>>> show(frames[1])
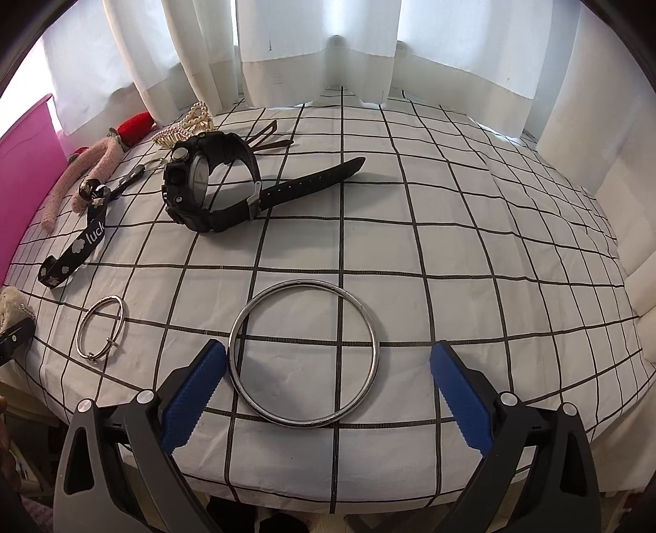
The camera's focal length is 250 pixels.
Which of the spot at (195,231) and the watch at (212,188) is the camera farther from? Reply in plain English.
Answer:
Ranking the spot at (195,231) and the watch at (212,188) by depth, the farther comes out as the watch at (212,188).
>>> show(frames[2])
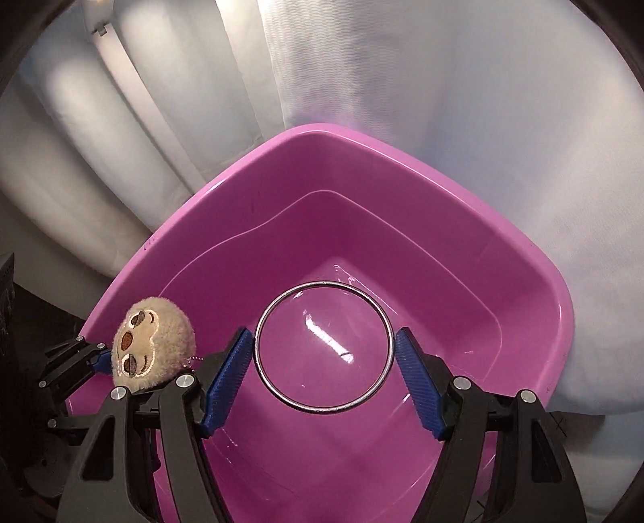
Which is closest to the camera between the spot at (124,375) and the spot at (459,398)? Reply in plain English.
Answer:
When the spot at (124,375) and the spot at (459,398) are compared by distance to the camera, the closer is the spot at (459,398).
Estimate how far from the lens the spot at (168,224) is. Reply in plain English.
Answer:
The distance between the lens and the spot at (168,224) is 15.8 cm.
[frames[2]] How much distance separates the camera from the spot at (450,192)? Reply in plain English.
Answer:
The camera sees the spot at (450,192) at a depth of 13.0 cm.
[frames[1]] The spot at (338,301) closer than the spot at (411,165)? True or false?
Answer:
true
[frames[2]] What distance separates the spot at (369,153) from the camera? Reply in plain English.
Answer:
From where the picture was taken, the spot at (369,153) is about 15.8 cm away.
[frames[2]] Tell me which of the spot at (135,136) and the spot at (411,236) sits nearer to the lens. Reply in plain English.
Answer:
Weighing the spot at (135,136) against the spot at (411,236) for camera distance, the nearer is the spot at (411,236).
